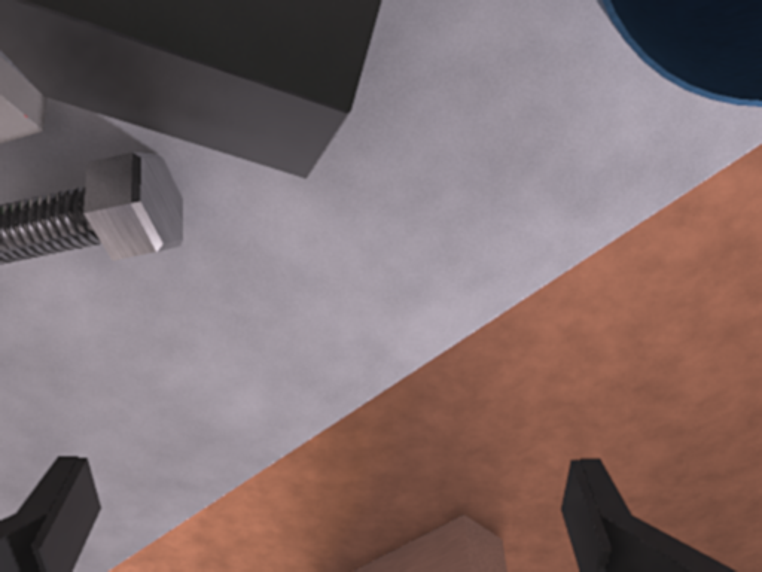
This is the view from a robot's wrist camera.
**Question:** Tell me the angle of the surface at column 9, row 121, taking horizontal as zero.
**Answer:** roughly 28°

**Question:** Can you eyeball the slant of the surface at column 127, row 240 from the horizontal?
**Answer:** roughly 0°

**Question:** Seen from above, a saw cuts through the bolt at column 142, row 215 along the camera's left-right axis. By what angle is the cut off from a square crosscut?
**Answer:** roughly 76°

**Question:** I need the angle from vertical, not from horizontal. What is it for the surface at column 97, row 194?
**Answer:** roughly 30°

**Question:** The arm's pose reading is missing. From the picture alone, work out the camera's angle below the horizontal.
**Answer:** roughly 52°

